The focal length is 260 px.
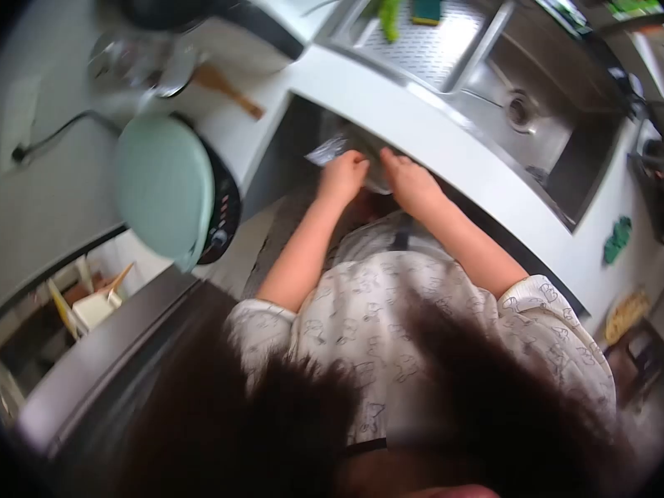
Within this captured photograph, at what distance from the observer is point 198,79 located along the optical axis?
394 millimetres

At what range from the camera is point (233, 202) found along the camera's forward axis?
44.5 centimetres

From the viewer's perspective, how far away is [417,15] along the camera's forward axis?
34.9 cm

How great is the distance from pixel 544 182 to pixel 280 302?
680 mm

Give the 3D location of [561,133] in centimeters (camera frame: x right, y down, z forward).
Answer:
(66.6, -32.5, 45.9)

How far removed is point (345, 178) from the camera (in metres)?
0.40

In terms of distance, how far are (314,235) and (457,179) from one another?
272 millimetres

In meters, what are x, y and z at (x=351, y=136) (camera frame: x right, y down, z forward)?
(0.038, -0.224, 0.473)

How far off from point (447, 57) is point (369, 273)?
0.48m

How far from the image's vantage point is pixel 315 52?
35.8 cm

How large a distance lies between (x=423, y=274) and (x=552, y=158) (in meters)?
0.61

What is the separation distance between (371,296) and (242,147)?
360 millimetres

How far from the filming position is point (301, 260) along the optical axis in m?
0.38

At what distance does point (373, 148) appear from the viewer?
483 millimetres

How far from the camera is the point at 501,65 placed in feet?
1.41

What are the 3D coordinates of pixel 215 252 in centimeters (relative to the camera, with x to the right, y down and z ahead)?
(-24.2, 0.9, 49.5)

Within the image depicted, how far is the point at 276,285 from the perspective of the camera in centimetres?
36.1

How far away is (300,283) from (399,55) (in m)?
0.49
